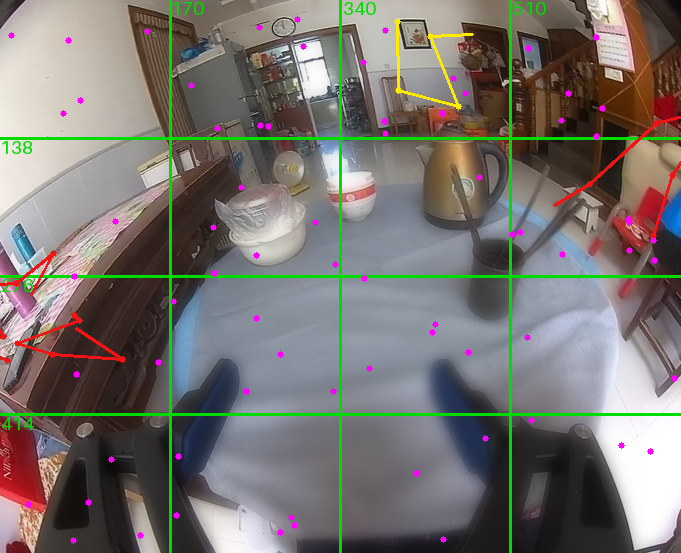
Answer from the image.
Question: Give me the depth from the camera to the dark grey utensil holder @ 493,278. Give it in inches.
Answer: 13.4 inches

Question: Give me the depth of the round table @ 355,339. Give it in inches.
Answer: 16.3 inches

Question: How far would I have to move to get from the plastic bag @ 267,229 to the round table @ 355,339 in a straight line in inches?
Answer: 11.5 inches

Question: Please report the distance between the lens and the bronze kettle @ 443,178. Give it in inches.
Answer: 21.3 inches

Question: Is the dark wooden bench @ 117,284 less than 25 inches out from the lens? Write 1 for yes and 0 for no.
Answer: 1

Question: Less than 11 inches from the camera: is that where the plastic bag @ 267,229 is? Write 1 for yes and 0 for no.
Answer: 0

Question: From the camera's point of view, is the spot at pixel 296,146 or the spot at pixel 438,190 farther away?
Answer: the spot at pixel 296,146

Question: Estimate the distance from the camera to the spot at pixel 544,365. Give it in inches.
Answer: 11.8 inches

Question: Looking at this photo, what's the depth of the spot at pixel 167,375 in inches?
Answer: 17.9 inches

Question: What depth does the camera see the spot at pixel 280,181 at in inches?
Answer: 101.1 inches

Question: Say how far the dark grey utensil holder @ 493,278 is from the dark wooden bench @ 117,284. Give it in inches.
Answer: 23.3 inches

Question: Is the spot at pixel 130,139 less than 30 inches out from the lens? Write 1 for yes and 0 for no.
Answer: 0

